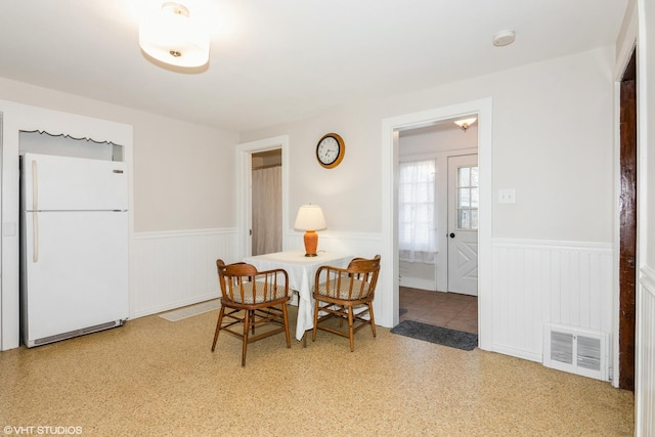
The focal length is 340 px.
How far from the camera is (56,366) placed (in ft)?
8.48

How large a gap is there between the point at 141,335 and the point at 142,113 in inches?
94.4

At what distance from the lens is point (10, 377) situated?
2412mm

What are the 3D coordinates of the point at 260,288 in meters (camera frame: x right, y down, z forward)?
(-0.58, 0.60, 2.96)

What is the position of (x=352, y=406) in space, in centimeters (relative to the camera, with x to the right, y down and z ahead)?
(15, 114, 205)

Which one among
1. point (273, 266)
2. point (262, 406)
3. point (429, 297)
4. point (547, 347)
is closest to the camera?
point (262, 406)

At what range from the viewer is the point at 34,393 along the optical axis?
7.22 ft

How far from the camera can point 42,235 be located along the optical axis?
2977mm

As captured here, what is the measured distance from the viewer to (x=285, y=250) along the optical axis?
4.31m

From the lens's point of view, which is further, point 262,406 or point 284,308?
point 284,308

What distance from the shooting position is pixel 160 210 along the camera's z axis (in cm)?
401

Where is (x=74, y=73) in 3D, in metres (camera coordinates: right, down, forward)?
(-2.07, -1.19, 2.78)

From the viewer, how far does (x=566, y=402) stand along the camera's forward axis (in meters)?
2.09

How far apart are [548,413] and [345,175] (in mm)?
2629

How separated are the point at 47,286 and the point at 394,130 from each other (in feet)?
11.5

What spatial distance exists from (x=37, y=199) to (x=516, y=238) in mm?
4025

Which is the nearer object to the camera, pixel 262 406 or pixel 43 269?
pixel 262 406

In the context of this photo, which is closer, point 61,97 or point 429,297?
point 61,97

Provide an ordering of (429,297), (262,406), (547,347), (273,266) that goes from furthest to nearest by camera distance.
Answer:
(429,297)
(273,266)
(547,347)
(262,406)

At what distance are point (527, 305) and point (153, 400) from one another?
2.77 meters

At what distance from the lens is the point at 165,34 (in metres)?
1.73

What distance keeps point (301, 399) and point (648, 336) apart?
1.78 metres

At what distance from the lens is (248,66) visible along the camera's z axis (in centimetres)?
268
